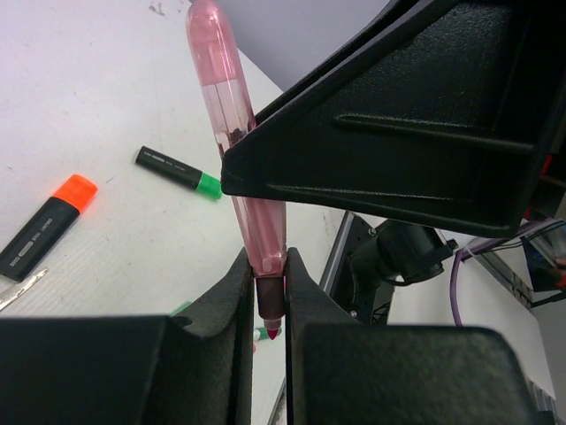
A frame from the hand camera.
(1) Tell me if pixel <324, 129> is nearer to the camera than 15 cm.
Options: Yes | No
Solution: Yes
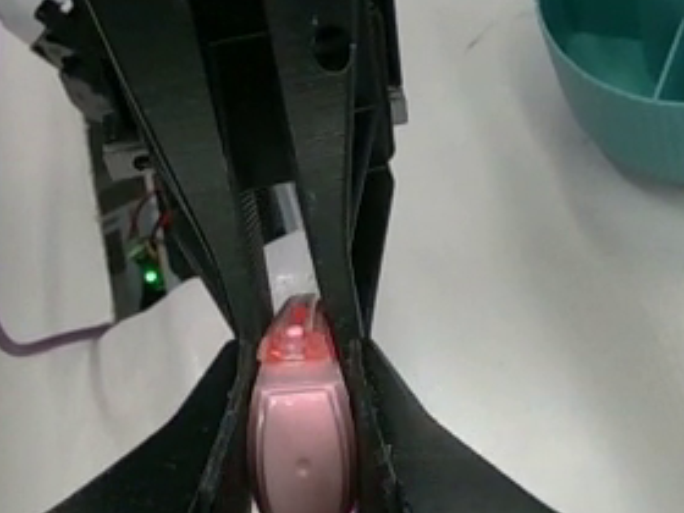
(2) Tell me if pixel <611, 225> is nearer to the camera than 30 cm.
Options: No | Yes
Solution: No
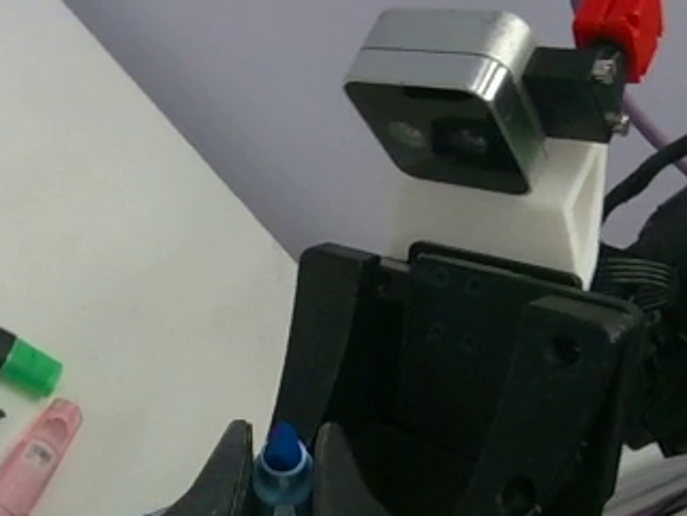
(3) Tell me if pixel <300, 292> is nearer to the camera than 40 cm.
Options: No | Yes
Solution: Yes
